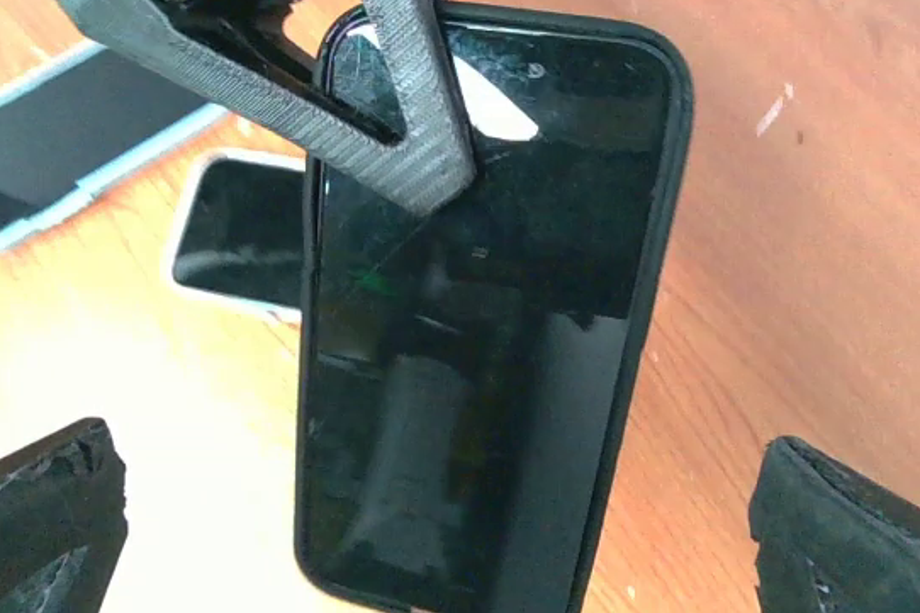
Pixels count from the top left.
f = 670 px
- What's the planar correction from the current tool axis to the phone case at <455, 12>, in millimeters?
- right: 3 millimeters, up: 50 millimeters
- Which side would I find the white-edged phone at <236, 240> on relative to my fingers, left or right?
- left
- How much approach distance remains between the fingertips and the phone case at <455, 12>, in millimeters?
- 69 millimeters
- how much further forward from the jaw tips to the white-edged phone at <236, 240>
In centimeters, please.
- 21.0 centimeters
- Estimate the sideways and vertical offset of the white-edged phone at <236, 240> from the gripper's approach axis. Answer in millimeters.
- left: 98 millimeters, down: 80 millimeters
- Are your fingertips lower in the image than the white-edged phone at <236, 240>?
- yes
